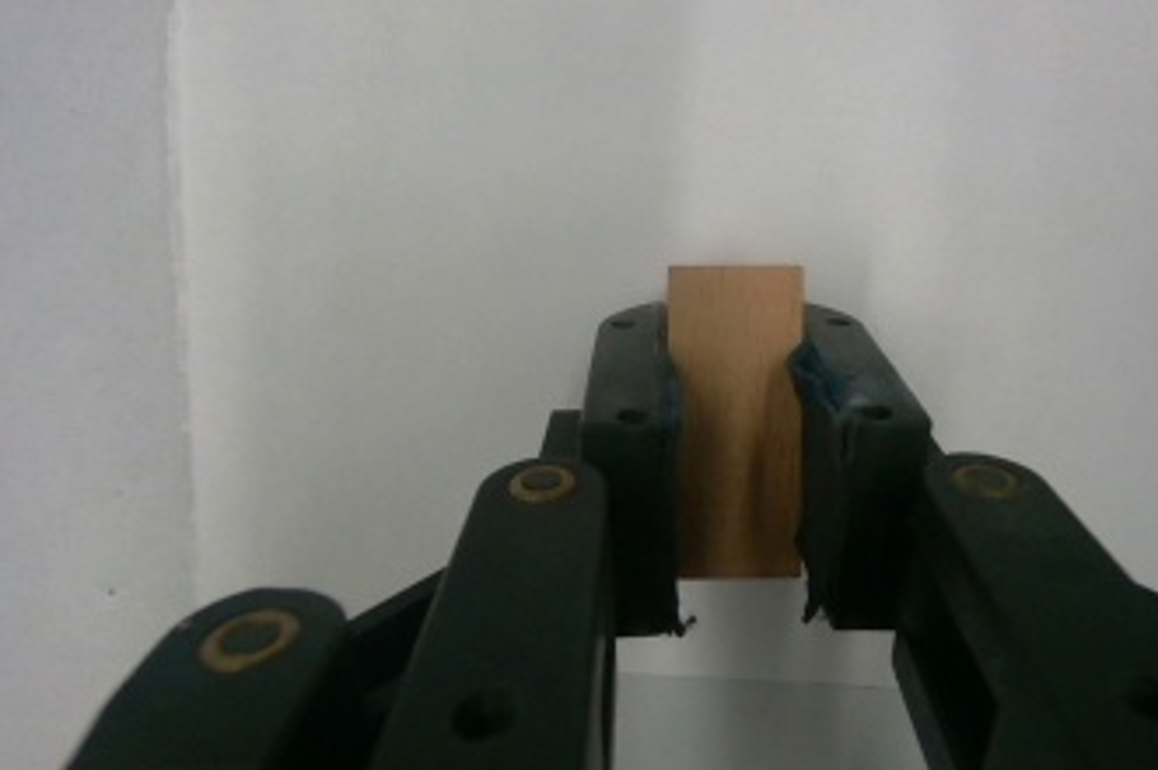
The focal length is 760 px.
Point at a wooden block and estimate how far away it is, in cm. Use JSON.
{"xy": [732, 306], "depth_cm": 7.9}
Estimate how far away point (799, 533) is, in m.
0.083
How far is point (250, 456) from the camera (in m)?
0.111
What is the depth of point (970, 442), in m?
0.108
